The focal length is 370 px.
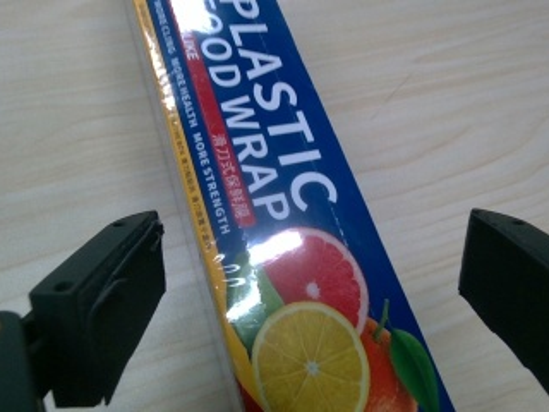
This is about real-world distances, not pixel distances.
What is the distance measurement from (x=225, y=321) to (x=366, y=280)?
3.8 centimetres

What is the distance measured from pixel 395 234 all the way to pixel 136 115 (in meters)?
0.127

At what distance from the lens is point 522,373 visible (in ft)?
0.496

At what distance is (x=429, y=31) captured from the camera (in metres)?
0.217

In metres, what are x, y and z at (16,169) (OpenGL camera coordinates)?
(-0.104, 0.015, -0.150)

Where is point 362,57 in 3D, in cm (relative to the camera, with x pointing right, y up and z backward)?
(4.8, 8.1, -20.1)

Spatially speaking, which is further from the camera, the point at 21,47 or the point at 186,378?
the point at 21,47

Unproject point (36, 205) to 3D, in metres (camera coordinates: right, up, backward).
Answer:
(-0.093, 0.000, -0.146)

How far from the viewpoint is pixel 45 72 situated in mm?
168

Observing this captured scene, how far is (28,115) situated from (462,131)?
0.206 metres

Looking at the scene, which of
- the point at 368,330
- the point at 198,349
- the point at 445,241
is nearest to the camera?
the point at 368,330

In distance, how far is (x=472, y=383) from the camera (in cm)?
14.7

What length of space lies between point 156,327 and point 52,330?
0.078 m

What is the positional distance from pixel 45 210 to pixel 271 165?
0.098 m

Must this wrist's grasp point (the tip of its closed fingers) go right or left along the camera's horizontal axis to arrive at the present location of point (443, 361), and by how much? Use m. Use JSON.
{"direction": "right", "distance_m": 0.058}

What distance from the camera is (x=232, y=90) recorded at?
0.377 feet

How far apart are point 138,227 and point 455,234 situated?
143mm

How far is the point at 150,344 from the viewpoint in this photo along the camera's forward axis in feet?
0.441

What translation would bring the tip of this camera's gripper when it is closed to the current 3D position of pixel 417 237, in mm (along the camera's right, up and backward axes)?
(54, -7, -53)

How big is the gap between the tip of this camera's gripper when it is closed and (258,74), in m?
0.052

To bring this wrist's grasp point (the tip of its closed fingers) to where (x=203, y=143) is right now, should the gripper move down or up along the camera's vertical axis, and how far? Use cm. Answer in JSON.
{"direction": "up", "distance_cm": 2.5}

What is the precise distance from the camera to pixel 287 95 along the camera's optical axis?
118 mm

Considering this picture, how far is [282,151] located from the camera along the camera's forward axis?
109 millimetres

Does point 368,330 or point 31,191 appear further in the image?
point 31,191

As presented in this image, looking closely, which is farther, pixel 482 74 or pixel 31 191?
pixel 482 74

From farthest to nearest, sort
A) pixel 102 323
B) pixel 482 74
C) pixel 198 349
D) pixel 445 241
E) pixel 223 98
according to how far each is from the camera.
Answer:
pixel 482 74 > pixel 445 241 > pixel 198 349 > pixel 223 98 > pixel 102 323

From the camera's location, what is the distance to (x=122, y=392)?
0.418ft
